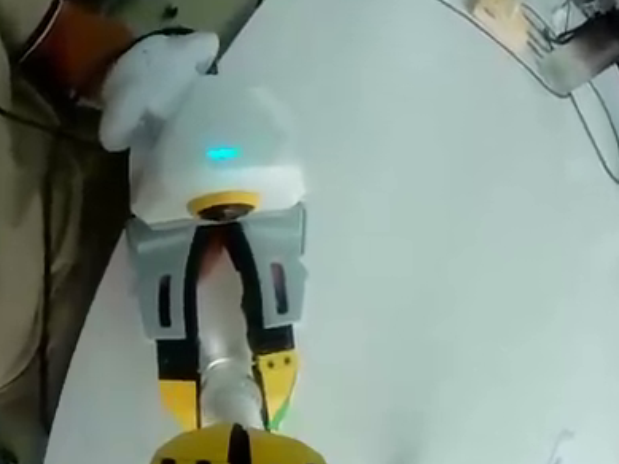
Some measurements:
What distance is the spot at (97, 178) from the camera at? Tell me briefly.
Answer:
9.9 in or so.
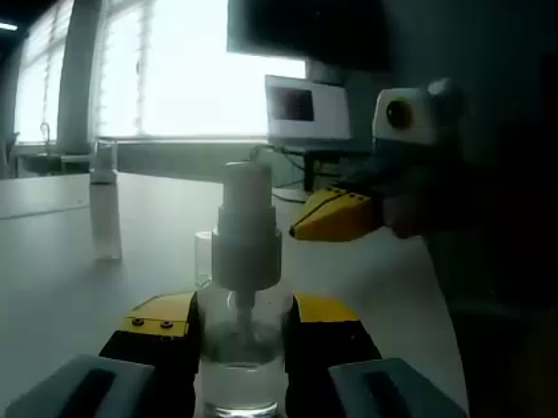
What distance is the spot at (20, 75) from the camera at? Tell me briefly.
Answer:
97.7 in or so.
